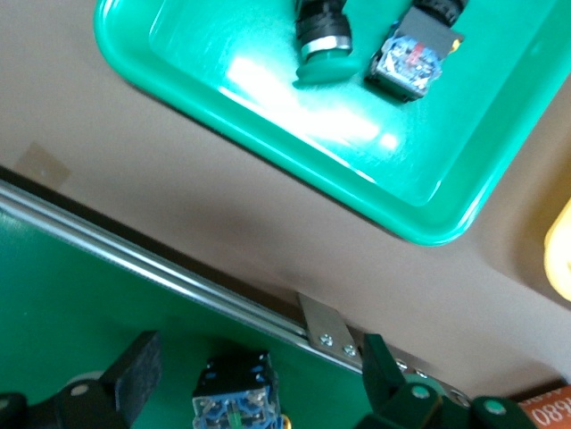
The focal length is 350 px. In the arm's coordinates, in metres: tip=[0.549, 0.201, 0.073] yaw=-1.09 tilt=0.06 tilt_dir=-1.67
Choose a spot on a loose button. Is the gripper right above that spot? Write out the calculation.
Loose button: pixel (234, 398)
Where the gripper would land: (265, 330)
Offset right in the picture ≈ -0.014 m
Offset up in the picture ≈ -0.019 m
Picture right, in the arm's axes = (cos(yaw), sin(yaw)) = (cos(-1.09), sin(-1.09)) = (0.462, -0.887)
Picture up, in the arm's axes = (-sin(yaw), cos(yaw)) = (0.887, 0.462)
Move = offset right × picture right + offset up × picture up = -0.014 × (0.462, -0.887) + (-0.019) × (0.887, 0.462) = (-0.023, 0.004) m
Goal = tip + move = (0.549, 0.201) + (-0.023, 0.004) = (0.526, 0.205) m
Length of the move = √((-0.023)² + 0.004²) = 0.023 m
Lined up (within 0.02 m)? 0.023 ≥ 0.02, so no
